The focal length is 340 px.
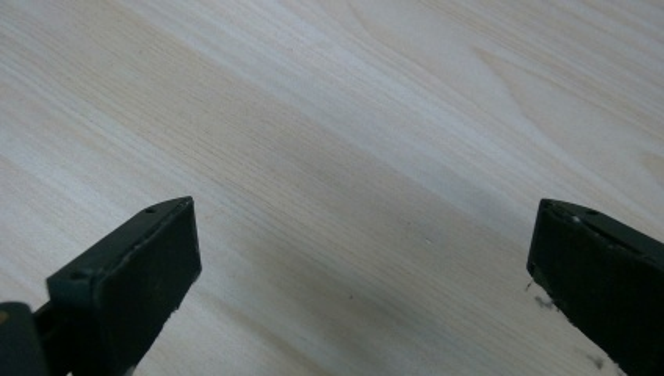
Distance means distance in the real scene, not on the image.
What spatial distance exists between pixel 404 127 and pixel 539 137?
0.196 feet

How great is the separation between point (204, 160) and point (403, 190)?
0.273 ft

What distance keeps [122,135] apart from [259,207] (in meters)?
0.065

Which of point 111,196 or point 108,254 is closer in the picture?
point 108,254

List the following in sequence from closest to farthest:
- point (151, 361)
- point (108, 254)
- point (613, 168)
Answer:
point (108, 254)
point (151, 361)
point (613, 168)

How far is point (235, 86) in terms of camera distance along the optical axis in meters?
0.147

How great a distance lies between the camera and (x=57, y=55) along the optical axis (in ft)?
0.481

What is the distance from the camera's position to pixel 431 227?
0.456 feet

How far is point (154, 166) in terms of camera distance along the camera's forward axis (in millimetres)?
139

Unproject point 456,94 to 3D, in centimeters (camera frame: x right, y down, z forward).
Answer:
(5.5, -4.1, 15.0)

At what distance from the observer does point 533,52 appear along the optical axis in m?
0.156

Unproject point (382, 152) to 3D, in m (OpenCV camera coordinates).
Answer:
(0.022, -0.015, 0.144)

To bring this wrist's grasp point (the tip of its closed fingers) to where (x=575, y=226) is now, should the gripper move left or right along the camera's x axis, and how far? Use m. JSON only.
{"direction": "right", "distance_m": 0.045}

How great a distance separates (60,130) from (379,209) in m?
0.136

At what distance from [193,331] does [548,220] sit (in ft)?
0.406

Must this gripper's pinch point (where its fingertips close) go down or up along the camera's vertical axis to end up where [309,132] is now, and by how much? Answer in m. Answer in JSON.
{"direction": "up", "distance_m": 0.030}

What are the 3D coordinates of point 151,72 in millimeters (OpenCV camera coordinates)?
(-78, -50, 147)

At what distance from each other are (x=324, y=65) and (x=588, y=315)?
12.7 centimetres

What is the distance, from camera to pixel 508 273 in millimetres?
137

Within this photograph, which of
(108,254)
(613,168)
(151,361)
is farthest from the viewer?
(613,168)

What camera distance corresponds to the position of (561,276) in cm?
8.0

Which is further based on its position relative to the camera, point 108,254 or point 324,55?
point 324,55

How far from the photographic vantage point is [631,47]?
0.518 ft

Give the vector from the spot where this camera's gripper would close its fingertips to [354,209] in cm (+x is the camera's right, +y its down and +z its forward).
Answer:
(0.1, 0.2, 2.7)

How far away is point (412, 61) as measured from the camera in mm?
152

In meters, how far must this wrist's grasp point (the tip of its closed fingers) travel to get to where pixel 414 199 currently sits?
0.038
